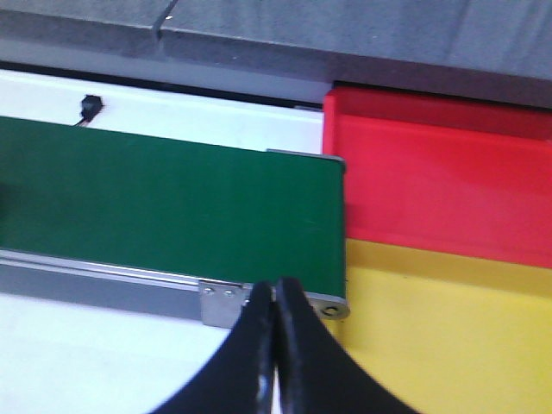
(1) how much to nudge the hand left or right for the red tray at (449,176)
Use cm.
Solution: Right by 20.3 cm.
(2) Tool tip moves 77 cm along its heading. Still short of the red tray afterwards? Write 1 for yes and 0 for no.
Solution: 0
